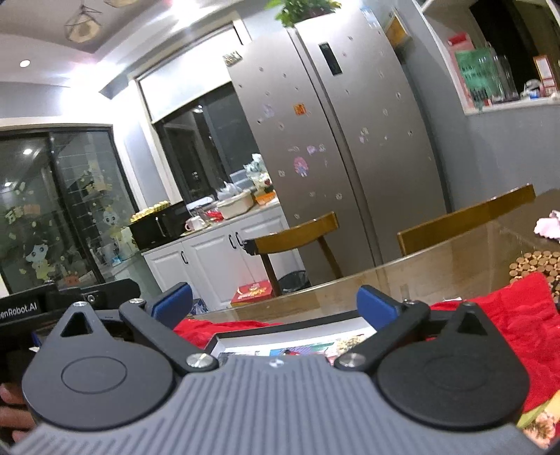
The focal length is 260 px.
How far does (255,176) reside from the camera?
200.7 cm

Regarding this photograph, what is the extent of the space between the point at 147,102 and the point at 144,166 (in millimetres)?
643

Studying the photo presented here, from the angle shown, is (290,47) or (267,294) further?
(267,294)

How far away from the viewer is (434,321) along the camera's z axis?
2.98 inches

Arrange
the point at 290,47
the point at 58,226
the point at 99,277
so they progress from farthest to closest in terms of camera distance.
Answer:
the point at 99,277 > the point at 58,226 > the point at 290,47

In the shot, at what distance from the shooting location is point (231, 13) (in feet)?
5.796

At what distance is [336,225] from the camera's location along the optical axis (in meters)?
1.064

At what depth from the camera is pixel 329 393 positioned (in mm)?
45

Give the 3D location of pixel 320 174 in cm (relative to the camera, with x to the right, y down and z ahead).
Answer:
(22.7, -25.2, 135.1)

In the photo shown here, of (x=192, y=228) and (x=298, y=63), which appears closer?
(x=298, y=63)

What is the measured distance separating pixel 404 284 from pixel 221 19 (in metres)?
2.472

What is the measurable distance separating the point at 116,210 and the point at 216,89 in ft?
4.666

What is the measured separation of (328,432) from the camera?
1.35 inches

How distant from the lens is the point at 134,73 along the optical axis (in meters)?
1.991

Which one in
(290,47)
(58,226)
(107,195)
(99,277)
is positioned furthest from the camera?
(107,195)

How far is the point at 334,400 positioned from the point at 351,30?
5.187 feet

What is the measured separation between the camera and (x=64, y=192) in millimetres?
1515

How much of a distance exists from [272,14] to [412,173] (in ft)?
5.885

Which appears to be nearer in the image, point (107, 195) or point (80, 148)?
point (80, 148)

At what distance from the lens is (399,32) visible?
3.443 feet

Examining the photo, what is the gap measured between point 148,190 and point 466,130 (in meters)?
2.577

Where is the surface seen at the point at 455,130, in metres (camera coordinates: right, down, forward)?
(0.882, -0.454, 1.012)

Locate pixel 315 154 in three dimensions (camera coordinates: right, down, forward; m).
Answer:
(0.201, -0.352, 1.327)
